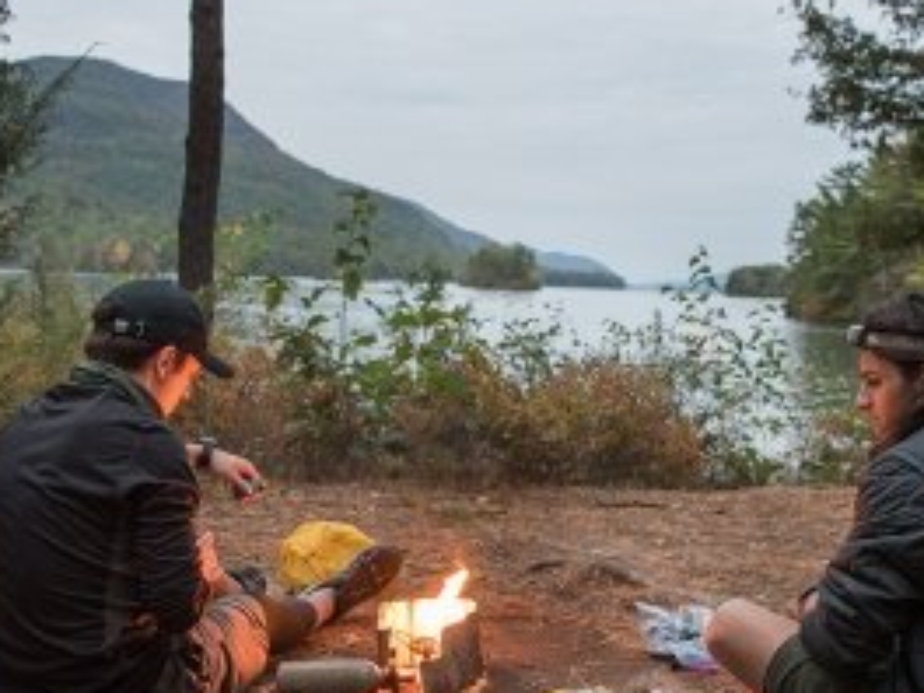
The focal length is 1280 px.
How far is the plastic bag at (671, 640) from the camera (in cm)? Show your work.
Edges: (636, 616), (709, 616)
Physical size ≈ 27.8 cm
Apparent size = 709 − 636 = 73 px
Distance from the camera = focal length × physical size ÷ apparent size = 1280 × 27.8 ÷ 73 = 487.5 cm
